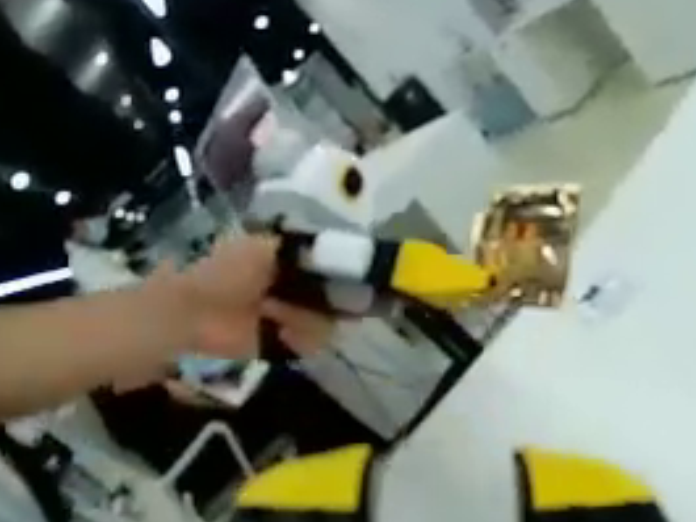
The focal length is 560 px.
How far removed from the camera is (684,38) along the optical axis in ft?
7.186

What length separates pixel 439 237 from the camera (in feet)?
6.798

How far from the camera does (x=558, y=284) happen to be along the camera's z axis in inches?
9.65

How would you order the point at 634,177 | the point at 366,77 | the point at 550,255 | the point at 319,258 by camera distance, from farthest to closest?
the point at 366,77 > the point at 634,177 > the point at 319,258 > the point at 550,255

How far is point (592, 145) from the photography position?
2.695 m

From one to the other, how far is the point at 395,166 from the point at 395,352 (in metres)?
0.698

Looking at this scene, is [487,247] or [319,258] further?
[319,258]

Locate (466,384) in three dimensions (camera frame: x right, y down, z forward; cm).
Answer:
(12.6, 13.7, 58.3)

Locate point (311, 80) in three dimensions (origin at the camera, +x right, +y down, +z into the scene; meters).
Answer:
(-0.397, -1.763, 5.208)

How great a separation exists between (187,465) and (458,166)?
1.436 metres

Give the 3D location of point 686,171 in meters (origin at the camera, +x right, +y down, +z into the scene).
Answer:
(0.386, -0.098, 0.540)

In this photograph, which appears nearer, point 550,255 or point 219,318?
point 550,255

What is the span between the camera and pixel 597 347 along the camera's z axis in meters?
0.456

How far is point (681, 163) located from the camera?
0.561m

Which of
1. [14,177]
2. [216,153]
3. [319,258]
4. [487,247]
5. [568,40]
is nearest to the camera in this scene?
[487,247]

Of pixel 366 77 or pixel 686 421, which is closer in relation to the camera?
pixel 686 421

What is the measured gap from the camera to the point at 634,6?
2.294 metres

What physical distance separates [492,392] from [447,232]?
1554 mm

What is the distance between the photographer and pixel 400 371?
193.8 cm

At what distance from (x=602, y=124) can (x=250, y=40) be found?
145.39 inches

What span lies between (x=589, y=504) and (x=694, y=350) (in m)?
0.352

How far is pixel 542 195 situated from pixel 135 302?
0.276 metres

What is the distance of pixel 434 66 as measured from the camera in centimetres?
427.6
